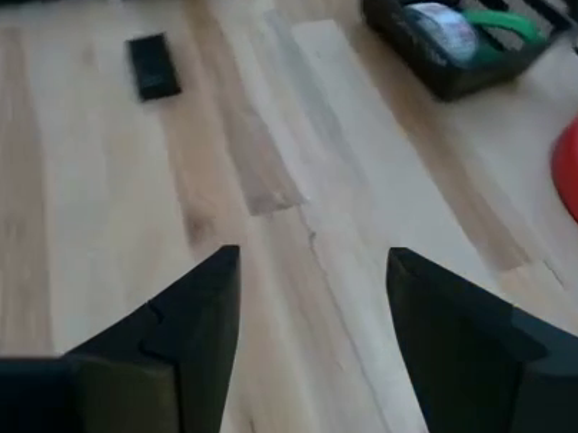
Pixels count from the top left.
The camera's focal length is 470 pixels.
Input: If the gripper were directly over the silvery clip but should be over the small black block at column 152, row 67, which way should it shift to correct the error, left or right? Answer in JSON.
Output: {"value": "left"}
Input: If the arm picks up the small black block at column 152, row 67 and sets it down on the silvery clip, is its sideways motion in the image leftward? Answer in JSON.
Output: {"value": "no"}
